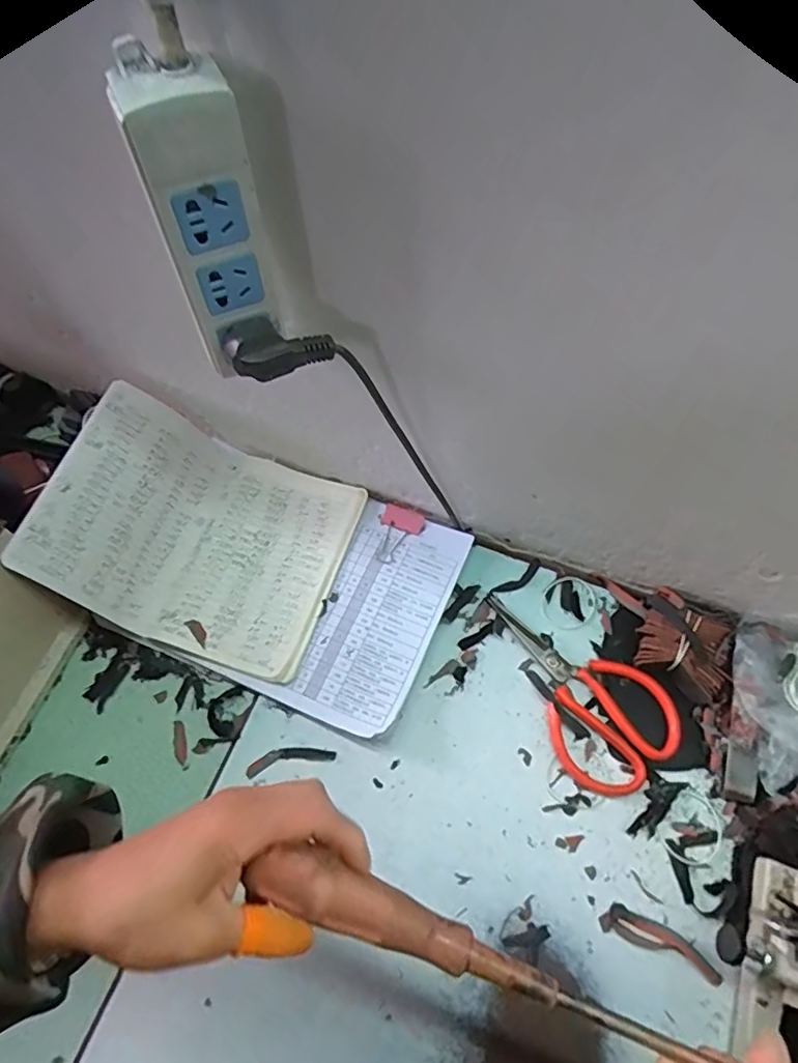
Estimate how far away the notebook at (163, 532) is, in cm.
53.0
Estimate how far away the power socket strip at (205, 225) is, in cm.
31.8
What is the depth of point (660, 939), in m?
0.438
